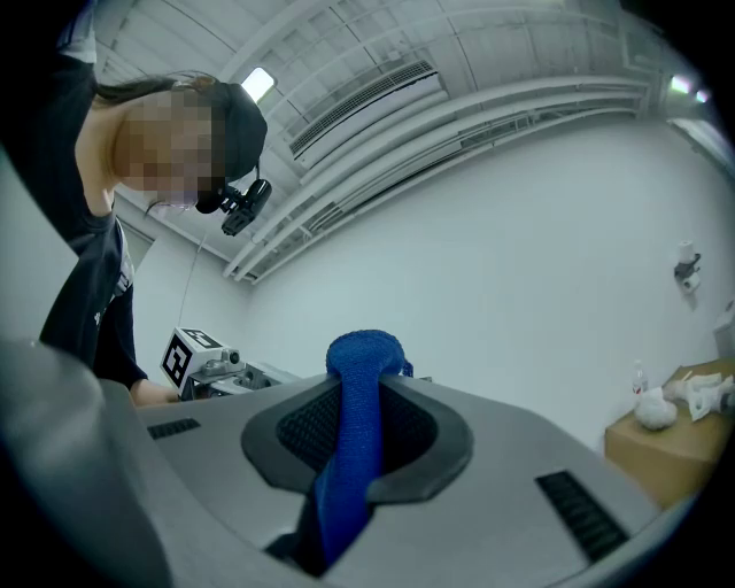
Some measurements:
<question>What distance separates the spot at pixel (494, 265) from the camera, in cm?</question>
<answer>It's roughly 78.5 centimetres from the lens.</answer>
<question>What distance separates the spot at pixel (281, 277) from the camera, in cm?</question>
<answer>It's roughly 201.2 centimetres from the lens.</answer>
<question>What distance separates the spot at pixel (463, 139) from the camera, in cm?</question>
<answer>It's roughly 105.9 centimetres from the lens.</answer>
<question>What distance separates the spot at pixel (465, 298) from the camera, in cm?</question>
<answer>It's roughly 81.1 centimetres from the lens.</answer>
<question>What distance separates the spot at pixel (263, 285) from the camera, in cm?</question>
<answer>It's roughly 225.8 centimetres from the lens.</answer>
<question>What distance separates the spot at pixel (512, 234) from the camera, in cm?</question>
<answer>It's roughly 78.0 centimetres from the lens.</answer>
